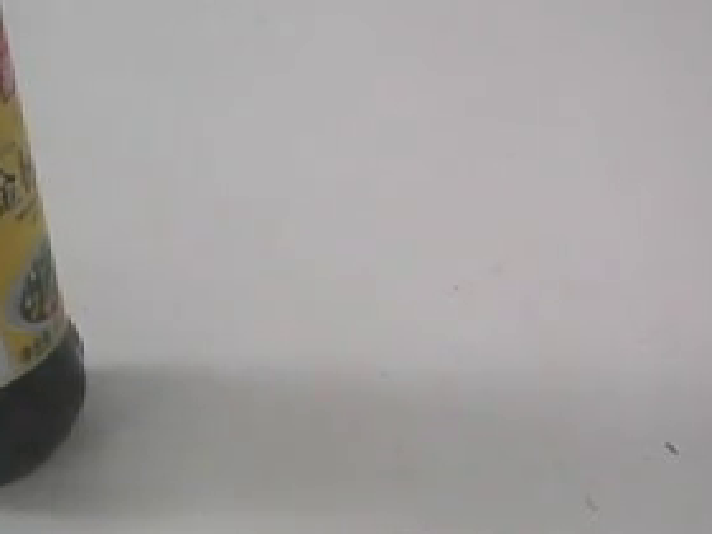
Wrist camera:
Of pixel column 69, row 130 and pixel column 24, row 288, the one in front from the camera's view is pixel column 24, row 288.
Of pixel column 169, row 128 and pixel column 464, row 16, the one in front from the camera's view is pixel column 169, row 128.
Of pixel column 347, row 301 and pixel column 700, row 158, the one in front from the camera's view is pixel column 347, row 301.
